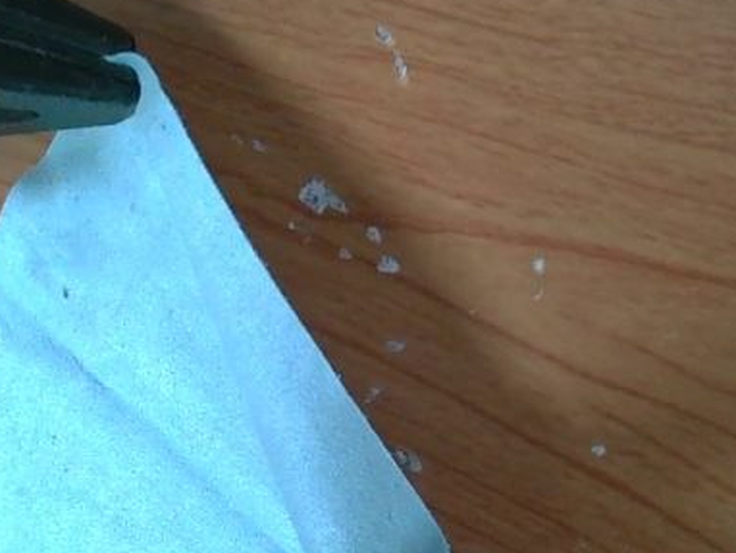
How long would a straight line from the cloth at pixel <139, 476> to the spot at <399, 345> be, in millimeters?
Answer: 57mm.
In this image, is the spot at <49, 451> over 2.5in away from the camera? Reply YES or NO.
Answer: YES.
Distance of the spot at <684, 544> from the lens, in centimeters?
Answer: 10.3cm.
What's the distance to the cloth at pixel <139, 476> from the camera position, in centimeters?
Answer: 13.9cm.
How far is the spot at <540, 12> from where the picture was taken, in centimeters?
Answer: 11.4cm.
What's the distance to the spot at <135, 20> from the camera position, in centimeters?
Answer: 14.3cm.
